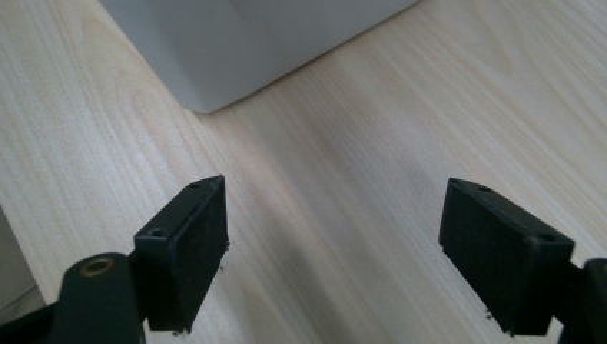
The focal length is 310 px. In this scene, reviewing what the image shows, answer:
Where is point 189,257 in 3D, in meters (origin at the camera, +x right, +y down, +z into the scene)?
(-0.026, 0.020, 0.071)

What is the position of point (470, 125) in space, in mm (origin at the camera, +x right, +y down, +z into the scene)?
(83, -23, 154)

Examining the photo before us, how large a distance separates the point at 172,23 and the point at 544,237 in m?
0.109

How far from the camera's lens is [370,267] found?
13.4 centimetres

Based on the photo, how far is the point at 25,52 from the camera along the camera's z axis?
0.158 m

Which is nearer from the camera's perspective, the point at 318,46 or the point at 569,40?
the point at 318,46

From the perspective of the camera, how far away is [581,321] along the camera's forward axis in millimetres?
60

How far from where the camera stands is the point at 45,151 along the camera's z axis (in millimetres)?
144

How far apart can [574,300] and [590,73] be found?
0.162 meters

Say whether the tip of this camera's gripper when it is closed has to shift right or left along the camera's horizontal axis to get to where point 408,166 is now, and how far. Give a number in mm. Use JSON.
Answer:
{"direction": "right", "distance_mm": 41}

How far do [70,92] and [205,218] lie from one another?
0.413 feet

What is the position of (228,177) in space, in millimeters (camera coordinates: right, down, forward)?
(-34, 2, 143)

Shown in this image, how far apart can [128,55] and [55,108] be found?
4.3cm

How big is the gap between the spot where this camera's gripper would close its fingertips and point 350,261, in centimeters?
4.1

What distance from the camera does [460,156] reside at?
0.149 meters

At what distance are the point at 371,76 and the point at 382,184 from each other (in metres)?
0.057

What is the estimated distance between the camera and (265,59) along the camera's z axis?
13.2 cm

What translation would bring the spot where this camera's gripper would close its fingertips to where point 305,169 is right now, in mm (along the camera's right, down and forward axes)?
(-8, -7, 33)

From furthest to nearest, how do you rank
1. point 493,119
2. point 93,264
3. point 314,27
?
point 493,119, point 314,27, point 93,264

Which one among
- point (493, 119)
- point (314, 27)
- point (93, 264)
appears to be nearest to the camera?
point (93, 264)

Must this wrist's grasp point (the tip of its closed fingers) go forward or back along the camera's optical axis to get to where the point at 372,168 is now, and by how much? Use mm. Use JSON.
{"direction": "forward", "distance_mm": 34}

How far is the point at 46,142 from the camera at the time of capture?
14.5 cm

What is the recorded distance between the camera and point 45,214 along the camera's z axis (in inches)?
5.35

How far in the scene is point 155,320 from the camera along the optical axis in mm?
69

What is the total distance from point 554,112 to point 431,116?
6.5 centimetres

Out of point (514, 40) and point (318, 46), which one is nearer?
point (318, 46)
